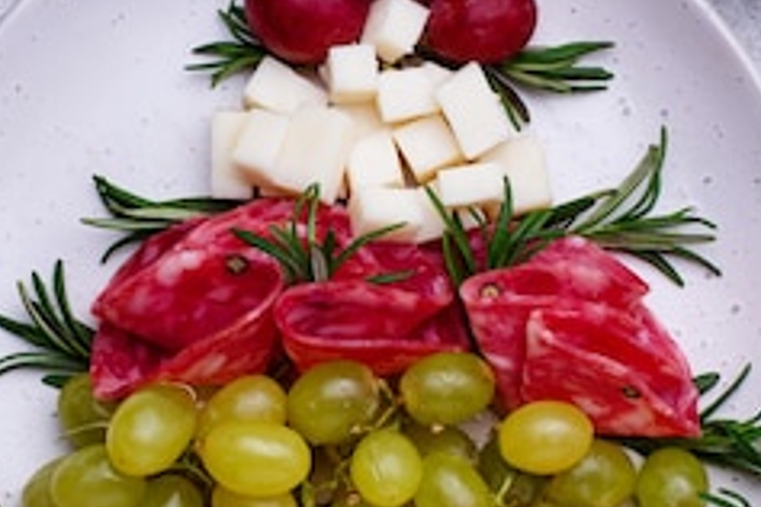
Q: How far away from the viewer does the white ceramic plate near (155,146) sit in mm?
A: 848
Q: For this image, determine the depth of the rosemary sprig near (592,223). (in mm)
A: 835
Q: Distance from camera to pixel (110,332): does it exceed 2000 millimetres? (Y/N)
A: N.
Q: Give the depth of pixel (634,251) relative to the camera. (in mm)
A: 844
